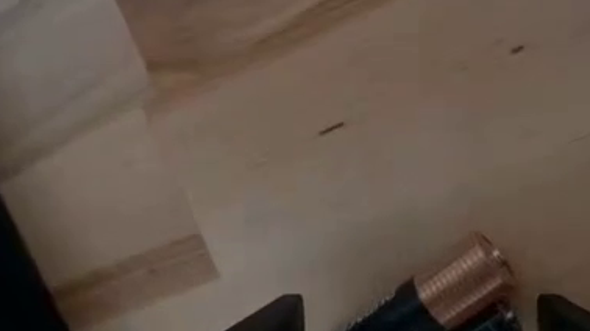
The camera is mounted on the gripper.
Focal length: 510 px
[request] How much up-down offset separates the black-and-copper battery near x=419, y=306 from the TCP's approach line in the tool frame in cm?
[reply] Estimate: 0.5 cm up.
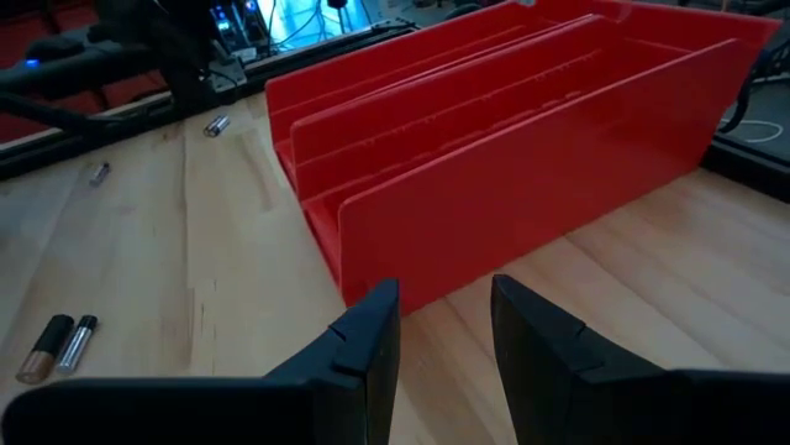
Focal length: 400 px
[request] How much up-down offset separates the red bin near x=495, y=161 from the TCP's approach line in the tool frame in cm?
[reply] Estimate: 1.5 cm up.
